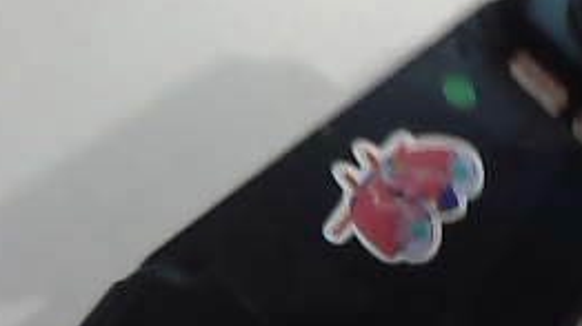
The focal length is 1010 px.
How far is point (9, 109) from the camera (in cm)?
25.6
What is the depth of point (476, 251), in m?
0.253
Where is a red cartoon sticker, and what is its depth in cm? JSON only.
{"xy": [414, 185], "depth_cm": 25.7}
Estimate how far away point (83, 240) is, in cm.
24.8
